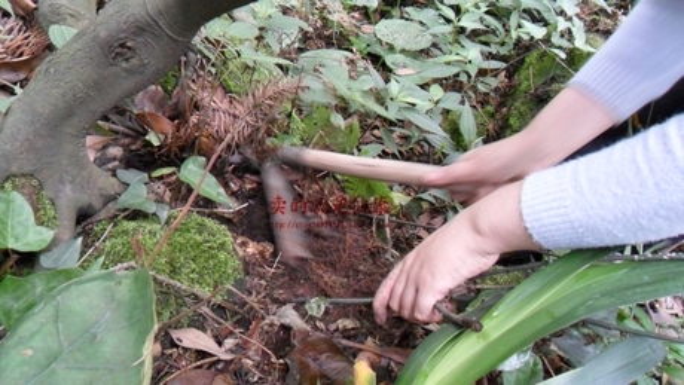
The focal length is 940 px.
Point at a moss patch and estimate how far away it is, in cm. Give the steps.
Pixel: (179, 254)
Opposite edges: (94, 238), (241, 269)
Apparent span = sqrt((241 - 94)^2 + (269 - 238)^2) = 150 px
Physical span ≈ 16.1 cm
Depth = focal length * physical span / apparent span = 940 * 16.1 / 150 = 100.9 cm
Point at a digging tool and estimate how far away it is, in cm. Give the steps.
Pixel: (357, 165)
Opposite edges: (278, 153), (437, 168)
Apparent span = sqrt((437 - 278)^2 + (168 - 153)^2) = 160 px
Physical span ≈ 17.6 cm
Depth = focal length * physical span / apparent span = 940 * 17.6 / 160 = 103.4 cm
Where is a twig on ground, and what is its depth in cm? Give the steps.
Pixel: (437, 306)
Opposite edges: (290, 301), (479, 321)
Apparent span = sqrt((479 - 290)^2 + (321 - 301)^2) = 190 px
Physical span ≈ 18.2 cm
Depth = focal length * physical span / apparent span = 940 * 18.2 / 190 = 90.0 cm
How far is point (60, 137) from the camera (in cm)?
97.6
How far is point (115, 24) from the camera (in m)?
0.92
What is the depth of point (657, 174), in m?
0.82
